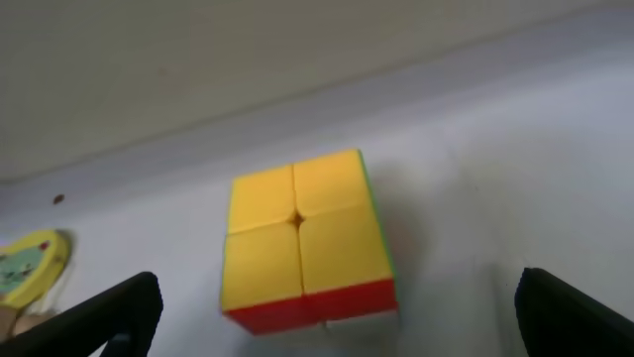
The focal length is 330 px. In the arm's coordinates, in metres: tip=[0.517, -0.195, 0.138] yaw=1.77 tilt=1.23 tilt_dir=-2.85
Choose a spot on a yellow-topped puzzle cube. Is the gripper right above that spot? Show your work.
Yellow-topped puzzle cube: pixel (305, 241)
Going straight down, the gripper lands at: (316, 282)
Error right in the image ≈ -0.004 m
Error up in the image ≈ 0.015 m
Image right, in the arm's axes = (cos(yaw), sin(yaw)) = (cos(1.77), sin(1.77)) = (-0.198, 0.980)
Image up, in the arm's axes = (-sin(yaw), cos(yaw)) = (-0.980, -0.198)
Move = error right * image right + error up * image up = -0.004 * (-0.198, 0.980) + 0.015 * (-0.980, -0.198) = (-0.014, -0.007) m
New position = tip + move = (0.517, -0.195) + (-0.014, -0.007) = (0.503, -0.202) m
Distance to move = sqrt((-0.014)^2 + (-0.007)^2) = 0.016 m
Lined up (within 0.02 m)? 0.016 < 0.02, so yes
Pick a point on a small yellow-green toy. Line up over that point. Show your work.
Small yellow-green toy: pixel (30, 267)
Going straight down, the gripper lands at: (316, 282)
Error right in the image ≈ -0.173 m
Error up in the image ≈ 0.037 m
Image right, in the arm's axes = (cos(yaw), sin(yaw)) = (cos(1.77), sin(1.77)) = (-0.198, 0.980)
Image up, in the arm's axes = (-sin(yaw), cos(yaw)) = (-0.980, -0.198)
Move = error right * image right + error up * image up = -0.173 * (-0.198, 0.980) + 0.037 * (-0.980, -0.198) = (-0.002, -0.177) m
New position = tip + move = (0.517, -0.195) + (-0.002, -0.177) = (0.515, -0.372) m
Distance to move = sqrt((-0.002)^2 + (-0.177)^2) = 0.177 m
Already lined up (within 0.02 m)? 0.177 >= 0.02, so no
